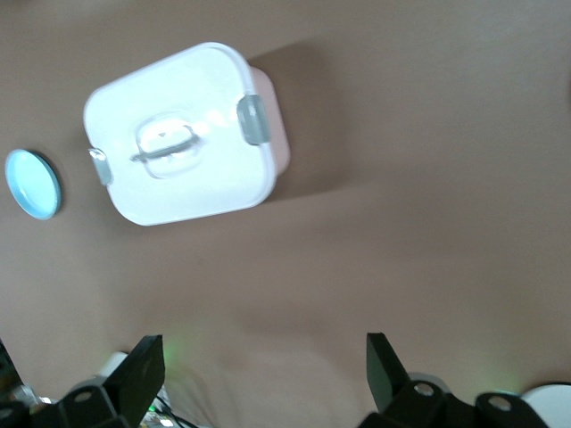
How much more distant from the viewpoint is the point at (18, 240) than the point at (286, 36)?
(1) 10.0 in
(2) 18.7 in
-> (2)
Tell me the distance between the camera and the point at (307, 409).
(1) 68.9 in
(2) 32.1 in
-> (2)
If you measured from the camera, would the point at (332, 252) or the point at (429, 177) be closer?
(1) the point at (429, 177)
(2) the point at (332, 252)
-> (1)
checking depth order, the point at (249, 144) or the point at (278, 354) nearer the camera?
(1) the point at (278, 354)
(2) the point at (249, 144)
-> (2)
